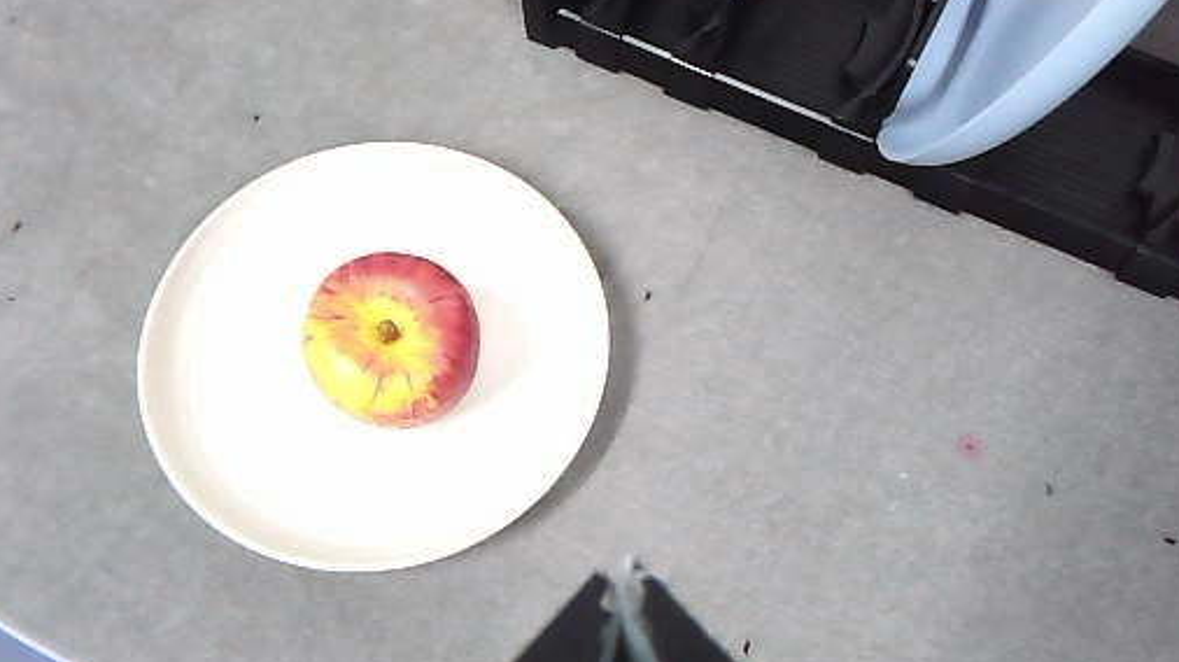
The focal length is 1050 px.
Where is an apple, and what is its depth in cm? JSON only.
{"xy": [390, 325], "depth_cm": 41.4}
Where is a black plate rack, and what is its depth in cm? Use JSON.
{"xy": [763, 17], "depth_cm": 53.7}
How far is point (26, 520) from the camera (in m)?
0.451
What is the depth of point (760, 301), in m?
0.487
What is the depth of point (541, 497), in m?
0.456
